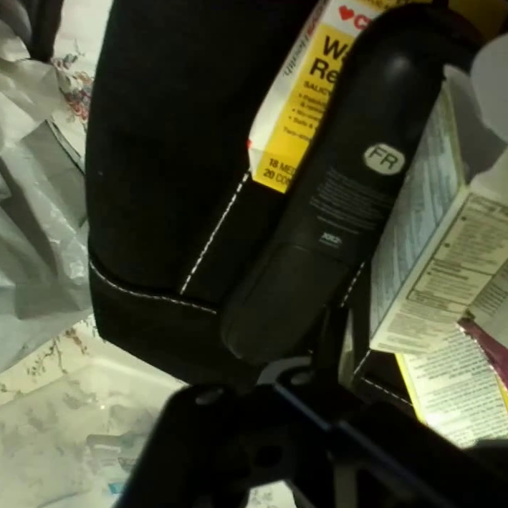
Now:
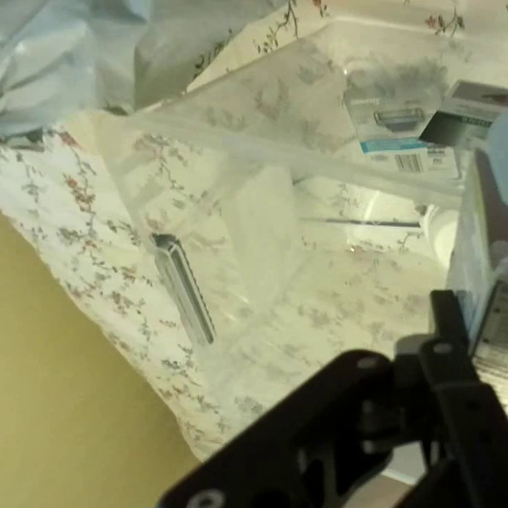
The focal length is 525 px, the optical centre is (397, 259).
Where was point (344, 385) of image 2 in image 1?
on the gripper
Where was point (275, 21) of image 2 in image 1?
[41, 350]
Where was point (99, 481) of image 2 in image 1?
out of view
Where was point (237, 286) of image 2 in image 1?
out of view
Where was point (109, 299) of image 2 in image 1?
out of view
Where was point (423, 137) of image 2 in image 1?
out of view
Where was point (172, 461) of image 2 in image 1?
out of view
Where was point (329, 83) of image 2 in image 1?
[94, 410]
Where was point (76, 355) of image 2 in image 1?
out of view
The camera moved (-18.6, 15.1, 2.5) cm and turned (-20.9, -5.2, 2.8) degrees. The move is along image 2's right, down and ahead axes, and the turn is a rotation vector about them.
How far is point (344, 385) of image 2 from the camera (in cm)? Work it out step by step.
In image 1: it moves with the camera, so can't triangulate
Estimated depth ≈ 11.0 cm
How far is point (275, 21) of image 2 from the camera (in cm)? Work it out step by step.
In image 1: (41, 350)
Lens distortion: small
With the camera's turn undone = (41, 350) rotated by (20.9, 5.2, -2.8) degrees = (107, 172)
Parallax in x = 107 − 275 = -168 px
Pixels from centre = 107 − 397 = -290 px
Depth = (focal length × move right − pixels from centre × move ahead) / parallax = (525 × (-18.6) − (-290) × 2.5) / (-168) = (-9765 − (-725)) / (-168) = -9040 / (-168) = 53.8 cm
